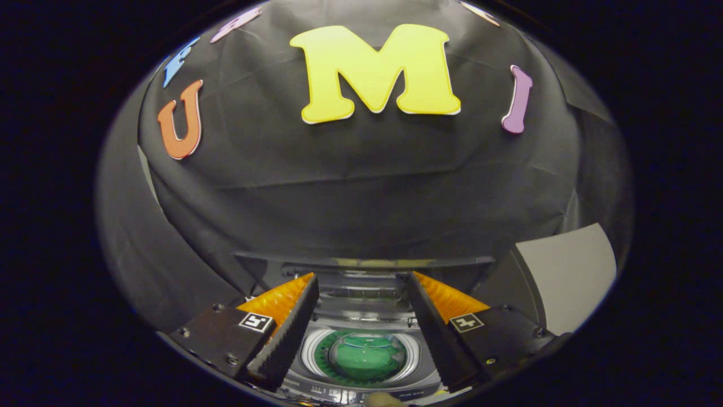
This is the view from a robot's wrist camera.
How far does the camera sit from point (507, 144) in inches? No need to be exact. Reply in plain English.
16 inches, roughly.
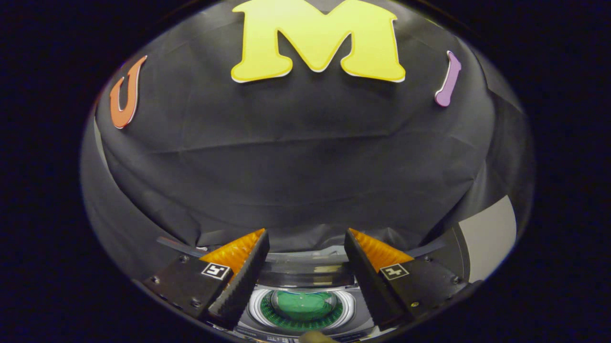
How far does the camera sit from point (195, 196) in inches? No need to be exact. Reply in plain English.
18 inches, roughly.
